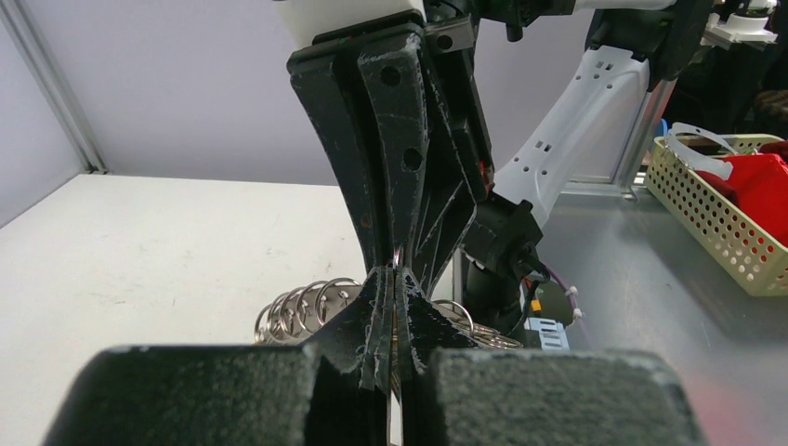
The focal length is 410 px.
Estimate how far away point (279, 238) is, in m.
0.589
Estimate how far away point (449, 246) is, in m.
0.206
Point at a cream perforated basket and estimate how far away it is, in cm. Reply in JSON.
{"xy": [751, 255], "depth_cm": 49.1}
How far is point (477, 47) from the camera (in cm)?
61.2
